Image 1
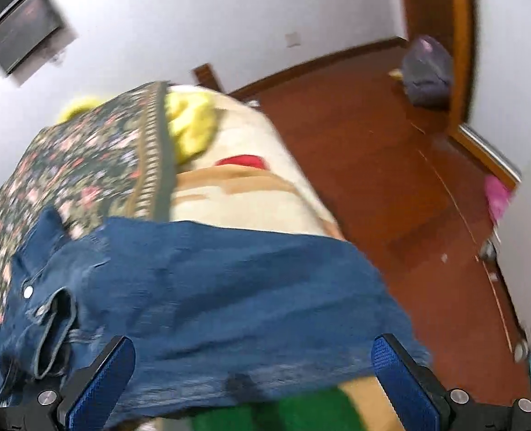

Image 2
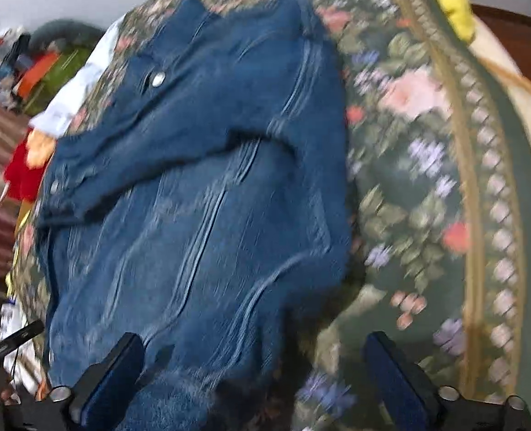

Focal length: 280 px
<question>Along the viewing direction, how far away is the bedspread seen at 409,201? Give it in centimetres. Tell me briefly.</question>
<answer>I'd say 16.0 centimetres.</answer>
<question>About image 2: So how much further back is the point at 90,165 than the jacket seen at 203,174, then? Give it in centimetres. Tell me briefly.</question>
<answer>Approximately 14.3 centimetres.</answer>
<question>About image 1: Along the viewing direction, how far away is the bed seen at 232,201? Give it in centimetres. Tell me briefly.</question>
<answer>30.4 centimetres or so.</answer>
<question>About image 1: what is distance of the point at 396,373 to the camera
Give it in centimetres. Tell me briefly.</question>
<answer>The point at 396,373 sits about 8.1 centimetres away.</answer>
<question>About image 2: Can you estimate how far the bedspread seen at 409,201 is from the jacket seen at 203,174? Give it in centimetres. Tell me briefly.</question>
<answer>Estimated: 15.8 centimetres.</answer>
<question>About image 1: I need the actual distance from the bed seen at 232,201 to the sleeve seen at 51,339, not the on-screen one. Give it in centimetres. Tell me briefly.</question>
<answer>Roughly 25.6 centimetres in a straight line.</answer>
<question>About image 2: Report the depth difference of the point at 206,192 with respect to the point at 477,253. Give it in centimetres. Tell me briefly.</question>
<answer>About 8.5 centimetres.</answer>
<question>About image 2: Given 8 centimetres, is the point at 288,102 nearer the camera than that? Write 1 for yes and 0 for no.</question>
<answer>0</answer>
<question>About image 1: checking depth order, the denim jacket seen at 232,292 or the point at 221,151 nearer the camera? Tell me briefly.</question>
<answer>The denim jacket seen at 232,292 is closer to the camera.</answer>
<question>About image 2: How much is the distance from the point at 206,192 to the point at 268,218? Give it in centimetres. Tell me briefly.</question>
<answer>Close to 6.7 centimetres.</answer>
